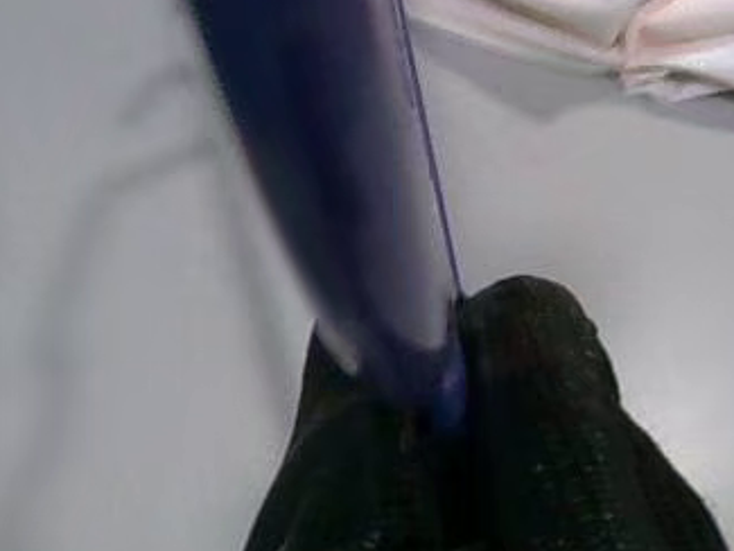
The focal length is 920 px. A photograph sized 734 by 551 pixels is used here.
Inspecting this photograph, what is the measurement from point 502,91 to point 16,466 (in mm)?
188

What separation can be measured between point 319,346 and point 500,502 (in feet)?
0.08

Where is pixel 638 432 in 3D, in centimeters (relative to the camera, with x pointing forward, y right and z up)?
(7.1, 2.2, -1.2)

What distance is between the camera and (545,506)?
63 millimetres

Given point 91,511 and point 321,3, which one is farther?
point 91,511

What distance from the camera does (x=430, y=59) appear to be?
302mm

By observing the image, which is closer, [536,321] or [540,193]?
[536,321]

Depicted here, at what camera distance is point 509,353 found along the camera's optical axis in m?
0.08

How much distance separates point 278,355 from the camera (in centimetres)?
22.9

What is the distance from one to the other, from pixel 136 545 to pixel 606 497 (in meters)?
0.15

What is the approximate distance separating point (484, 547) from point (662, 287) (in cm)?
21.4

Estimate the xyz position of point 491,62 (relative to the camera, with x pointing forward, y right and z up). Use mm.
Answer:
(307, 43, 73)

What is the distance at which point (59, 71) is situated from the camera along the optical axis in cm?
27.0

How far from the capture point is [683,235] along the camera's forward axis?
0.918 feet

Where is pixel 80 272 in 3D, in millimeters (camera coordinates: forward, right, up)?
(233, -72, 1)

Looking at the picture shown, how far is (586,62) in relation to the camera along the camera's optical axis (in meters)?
0.29

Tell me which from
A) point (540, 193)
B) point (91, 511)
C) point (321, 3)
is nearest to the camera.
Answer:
point (321, 3)

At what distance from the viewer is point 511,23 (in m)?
0.29

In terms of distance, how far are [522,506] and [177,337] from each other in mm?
172

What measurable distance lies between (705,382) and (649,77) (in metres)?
0.10

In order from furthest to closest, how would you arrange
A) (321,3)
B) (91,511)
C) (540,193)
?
(540,193) → (91,511) → (321,3)

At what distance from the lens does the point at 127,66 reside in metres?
0.28
